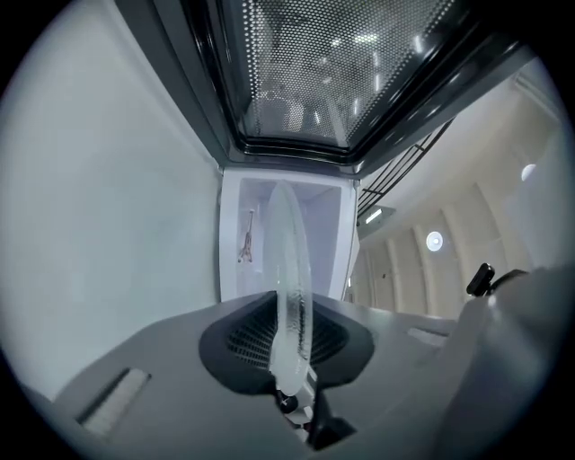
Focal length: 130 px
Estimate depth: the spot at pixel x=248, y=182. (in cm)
23.1 centimetres.
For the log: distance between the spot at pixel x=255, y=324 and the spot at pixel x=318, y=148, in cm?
20.2 centimetres.
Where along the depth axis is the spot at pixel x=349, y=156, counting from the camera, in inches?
6.5 inches.
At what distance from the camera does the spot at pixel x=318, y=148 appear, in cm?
16.5 centimetres.
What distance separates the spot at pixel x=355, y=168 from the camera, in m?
0.171 metres.
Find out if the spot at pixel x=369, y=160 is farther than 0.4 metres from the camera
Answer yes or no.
No.
